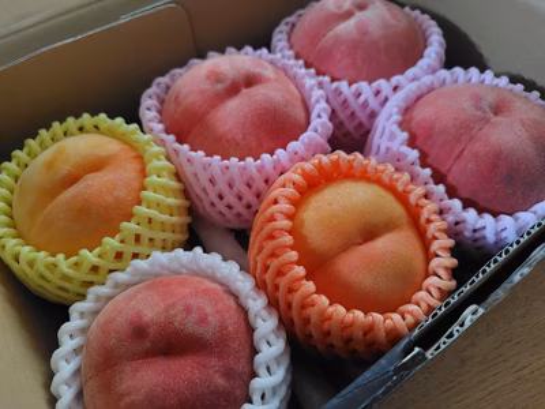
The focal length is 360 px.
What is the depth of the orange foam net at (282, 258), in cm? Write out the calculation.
Edges: (247, 259), (456, 259)
Actual size ≈ 11.0 cm
Size in the image = 456 − 247 = 209 px
Distance from the camera = focal length × actual size ÷ size in the image = 360 × 11.0 ÷ 209 = 18.9 cm
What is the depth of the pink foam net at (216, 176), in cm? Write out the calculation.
Edges: (191, 203), (317, 84)
Actual size ≈ 10.9 cm
Size in the image = √((317 − 191)² + (203 − 84)²) = 173 px
Distance from the camera = focal length × actual size ÷ size in the image = 360 × 10.9 ÷ 173 = 22.7 cm
